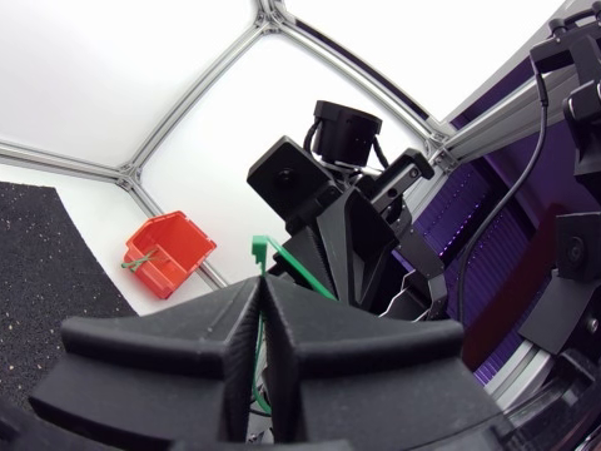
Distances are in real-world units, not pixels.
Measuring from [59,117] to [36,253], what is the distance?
0.37m

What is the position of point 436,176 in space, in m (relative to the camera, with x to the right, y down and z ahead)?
(0.394, -0.133, 0.743)

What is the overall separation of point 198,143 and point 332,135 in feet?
2.30

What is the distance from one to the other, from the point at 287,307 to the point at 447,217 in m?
2.70

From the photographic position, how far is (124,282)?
19.43 inches

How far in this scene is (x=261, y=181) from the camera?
0.20 meters

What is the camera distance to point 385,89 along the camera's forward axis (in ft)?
2.49

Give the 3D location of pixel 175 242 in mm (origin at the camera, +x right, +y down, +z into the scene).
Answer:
(-334, 50, 714)

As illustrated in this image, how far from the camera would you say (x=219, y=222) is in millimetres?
831

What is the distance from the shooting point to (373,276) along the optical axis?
0.15 meters

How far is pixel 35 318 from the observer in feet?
0.79

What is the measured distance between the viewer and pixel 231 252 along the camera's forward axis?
0.83 meters

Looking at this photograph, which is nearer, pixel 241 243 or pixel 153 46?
pixel 153 46

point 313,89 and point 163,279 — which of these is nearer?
point 163,279

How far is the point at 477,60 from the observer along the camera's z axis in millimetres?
410

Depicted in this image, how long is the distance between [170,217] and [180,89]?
1.440 ft

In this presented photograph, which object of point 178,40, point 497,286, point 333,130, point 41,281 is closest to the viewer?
point 333,130

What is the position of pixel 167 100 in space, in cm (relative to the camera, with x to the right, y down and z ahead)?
(-41.5, -39.5, 76.5)

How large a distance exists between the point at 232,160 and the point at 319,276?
2.451ft

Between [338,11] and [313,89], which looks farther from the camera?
[313,89]

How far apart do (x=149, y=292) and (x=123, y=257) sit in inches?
4.15

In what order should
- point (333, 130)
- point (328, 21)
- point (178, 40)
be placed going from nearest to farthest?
point (333, 130) → point (178, 40) → point (328, 21)

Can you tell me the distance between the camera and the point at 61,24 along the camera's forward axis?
11.54 inches
